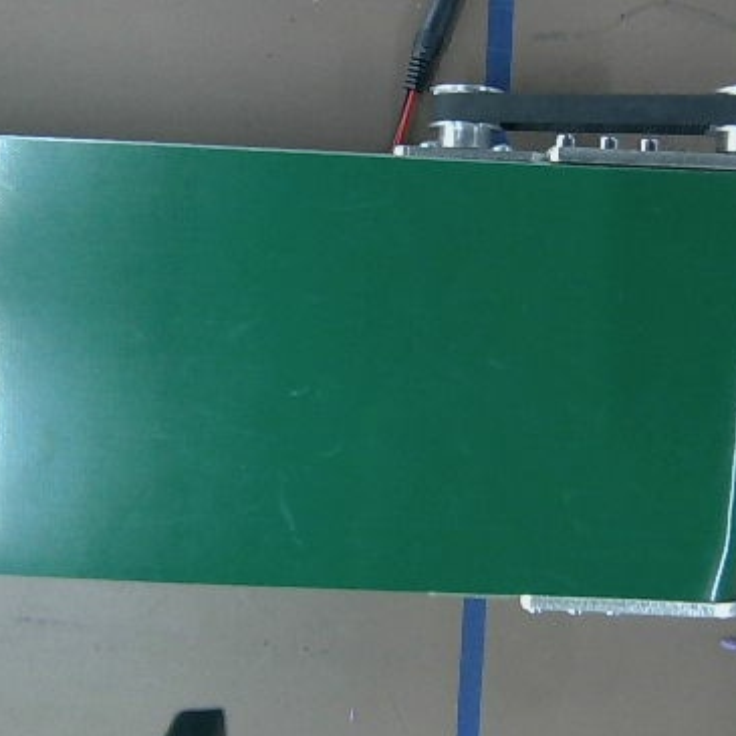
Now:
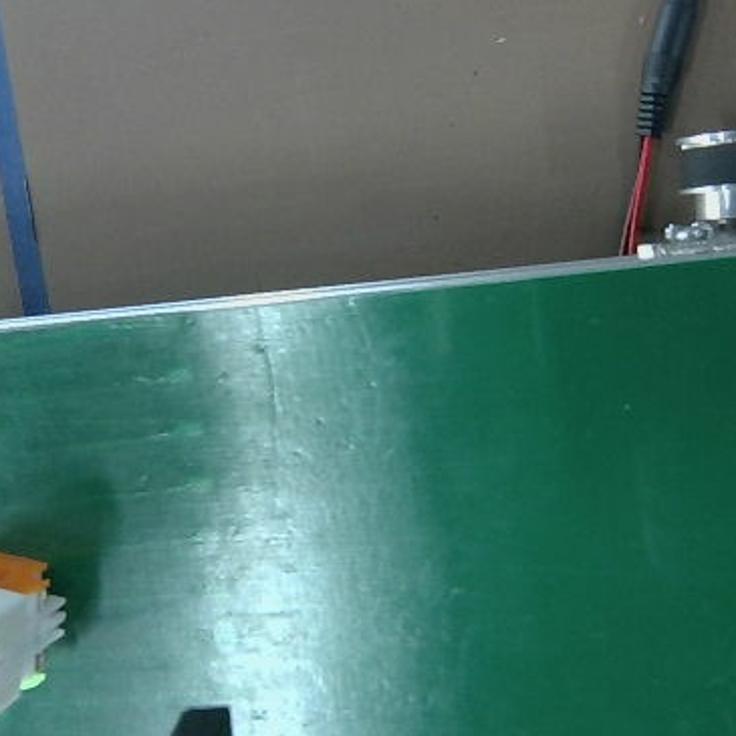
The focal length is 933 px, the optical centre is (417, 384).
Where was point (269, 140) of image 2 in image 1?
[120, 39]
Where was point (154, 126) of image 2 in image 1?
[22, 9]
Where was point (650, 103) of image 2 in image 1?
[417, 66]
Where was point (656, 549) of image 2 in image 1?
[381, 360]
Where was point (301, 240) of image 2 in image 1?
[136, 124]
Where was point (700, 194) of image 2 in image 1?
[442, 126]
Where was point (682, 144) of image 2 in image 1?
[435, 89]
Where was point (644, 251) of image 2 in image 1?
[398, 150]
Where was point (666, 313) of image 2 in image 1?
[406, 192]
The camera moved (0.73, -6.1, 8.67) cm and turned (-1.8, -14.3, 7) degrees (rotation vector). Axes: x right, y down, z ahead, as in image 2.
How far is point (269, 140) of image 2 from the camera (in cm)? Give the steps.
Same point in image 1: (120, 39)
Lens distortion: small
Corrected for the turn = (120, 39) rotated by (1.8, 14.3, -7) degrees = (321, 47)
Shift in y = 47 - 140 = -93 px
Pixels from centre = 47 - 384 = -337 px
Depth = (focal length × move down - pixels from centre × move ahead) / shift = (933 × (-6.1) - (-337) × 8.67) / (-93) = (-5691.3 - (-2921.79)) / (-93) = -2769.51 / (-93) = 29.8 cm
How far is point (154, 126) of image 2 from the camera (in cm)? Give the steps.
Same point in image 1: (22, 9)
Lens distortion: small
Corrected for the turn = (22, 9) rotated by (1.8, 14.3, -7) degrees = (231, 38)
Shift in y = 38 - 126 = -88 px
Pixels from centre = 38 - 384 = -346 px
Depth = (focal length × move down - pixels from centre × move ahead) / shift = (933 × (-6.1) - (-346) × 8.67) / (-88) = (-5691.3 - (-2999.82)) / (-88) = -2691.48 / (-88) = 30.6 cm
